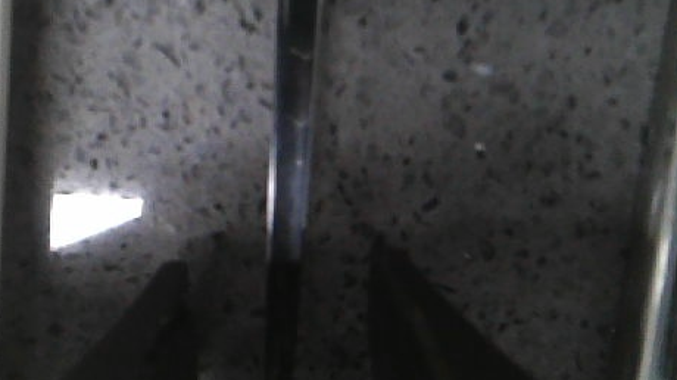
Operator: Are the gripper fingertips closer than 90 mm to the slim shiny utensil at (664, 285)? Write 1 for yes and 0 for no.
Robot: 1
